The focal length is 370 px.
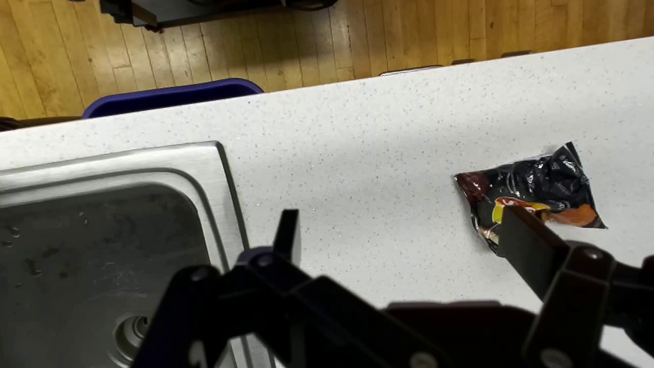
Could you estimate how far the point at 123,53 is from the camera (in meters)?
1.273

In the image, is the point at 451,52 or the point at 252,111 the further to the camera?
the point at 451,52

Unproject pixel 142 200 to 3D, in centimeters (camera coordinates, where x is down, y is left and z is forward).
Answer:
(1.9, 22.1, 44.1)

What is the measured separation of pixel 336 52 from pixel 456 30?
1.472 ft

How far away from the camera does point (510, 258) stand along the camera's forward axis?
0.155m

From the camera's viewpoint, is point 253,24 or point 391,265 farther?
point 253,24

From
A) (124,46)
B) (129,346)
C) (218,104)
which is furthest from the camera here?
(124,46)

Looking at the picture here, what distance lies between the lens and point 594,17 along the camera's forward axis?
142.7 centimetres

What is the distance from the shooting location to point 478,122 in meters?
0.460

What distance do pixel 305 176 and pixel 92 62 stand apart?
119.6 cm

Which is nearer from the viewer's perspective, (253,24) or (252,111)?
(252,111)

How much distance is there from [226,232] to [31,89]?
4.141 ft

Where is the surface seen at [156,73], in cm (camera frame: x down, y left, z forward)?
(-38.6, 60.2, 130.3)

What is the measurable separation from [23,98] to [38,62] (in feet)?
0.455

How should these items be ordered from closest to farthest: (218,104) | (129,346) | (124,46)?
1. (218,104)
2. (129,346)
3. (124,46)

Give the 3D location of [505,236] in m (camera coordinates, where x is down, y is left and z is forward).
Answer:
(0.022, -0.074, 0.158)

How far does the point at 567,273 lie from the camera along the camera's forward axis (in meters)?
0.100

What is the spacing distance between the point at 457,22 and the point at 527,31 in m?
0.279

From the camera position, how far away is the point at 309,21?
130.8 cm

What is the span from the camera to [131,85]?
1.304 meters

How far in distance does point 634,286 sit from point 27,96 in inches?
64.92

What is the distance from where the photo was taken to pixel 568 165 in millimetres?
457

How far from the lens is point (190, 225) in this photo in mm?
456
